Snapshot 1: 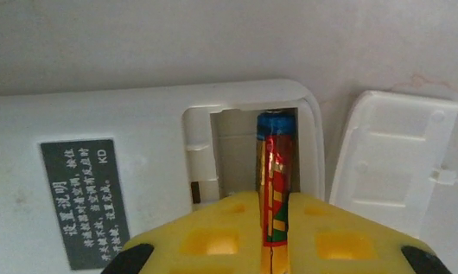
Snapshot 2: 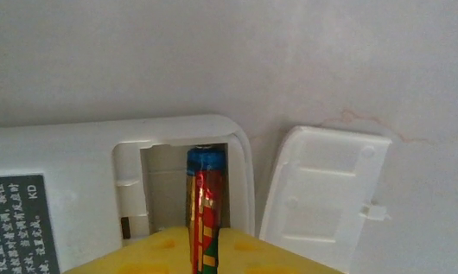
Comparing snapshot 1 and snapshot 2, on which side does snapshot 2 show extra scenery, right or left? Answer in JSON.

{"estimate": "right"}

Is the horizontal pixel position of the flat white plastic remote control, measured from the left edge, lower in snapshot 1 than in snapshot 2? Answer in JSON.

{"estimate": "no"}

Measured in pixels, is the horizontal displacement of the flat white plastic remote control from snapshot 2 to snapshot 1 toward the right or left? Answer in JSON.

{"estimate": "right"}

